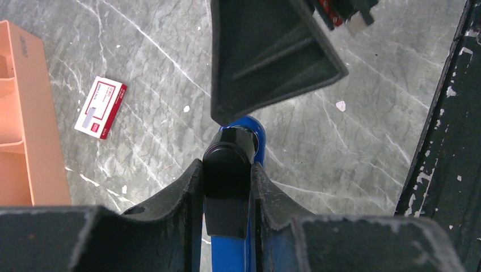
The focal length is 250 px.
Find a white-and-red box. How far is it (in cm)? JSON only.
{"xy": [99, 110], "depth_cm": 28.2}
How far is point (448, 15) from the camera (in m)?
0.228
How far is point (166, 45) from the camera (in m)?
0.290
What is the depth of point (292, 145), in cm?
23.8
